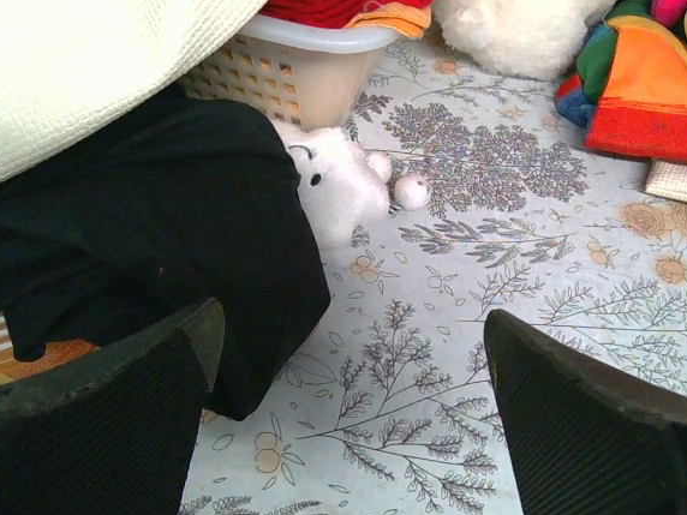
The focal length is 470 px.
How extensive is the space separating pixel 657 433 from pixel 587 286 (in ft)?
0.784

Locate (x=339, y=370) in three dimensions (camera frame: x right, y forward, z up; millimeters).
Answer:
(-2, 248, -60)

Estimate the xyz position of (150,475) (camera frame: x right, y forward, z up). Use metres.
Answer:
(-0.042, 0.102, -0.048)

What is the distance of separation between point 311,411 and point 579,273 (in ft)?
0.598

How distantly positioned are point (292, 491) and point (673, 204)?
0.304 metres

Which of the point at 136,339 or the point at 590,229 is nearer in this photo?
the point at 136,339

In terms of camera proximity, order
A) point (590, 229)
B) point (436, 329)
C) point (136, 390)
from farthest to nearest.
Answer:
point (590, 229)
point (436, 329)
point (136, 390)

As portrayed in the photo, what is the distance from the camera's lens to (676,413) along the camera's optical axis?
6.9 cm

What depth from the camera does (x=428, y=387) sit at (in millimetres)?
242

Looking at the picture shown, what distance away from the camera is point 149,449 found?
101 millimetres

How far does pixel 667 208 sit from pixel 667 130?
52 millimetres

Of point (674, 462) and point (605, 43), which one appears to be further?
point (605, 43)

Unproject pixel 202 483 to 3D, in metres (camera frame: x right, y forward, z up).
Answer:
(-0.067, 0.220, -0.107)

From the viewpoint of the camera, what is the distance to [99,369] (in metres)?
0.090

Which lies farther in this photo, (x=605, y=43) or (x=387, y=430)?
(x=605, y=43)

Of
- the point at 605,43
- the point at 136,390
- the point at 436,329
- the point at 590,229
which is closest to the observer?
the point at 136,390

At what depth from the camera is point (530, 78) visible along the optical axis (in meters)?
0.380

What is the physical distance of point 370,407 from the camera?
23.7 centimetres

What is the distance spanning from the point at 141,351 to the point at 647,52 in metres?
0.363

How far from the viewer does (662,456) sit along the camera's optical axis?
62mm

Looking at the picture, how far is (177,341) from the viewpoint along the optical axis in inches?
4.53

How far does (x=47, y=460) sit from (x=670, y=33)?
43.6 cm

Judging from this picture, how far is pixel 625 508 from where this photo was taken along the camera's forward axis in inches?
2.77
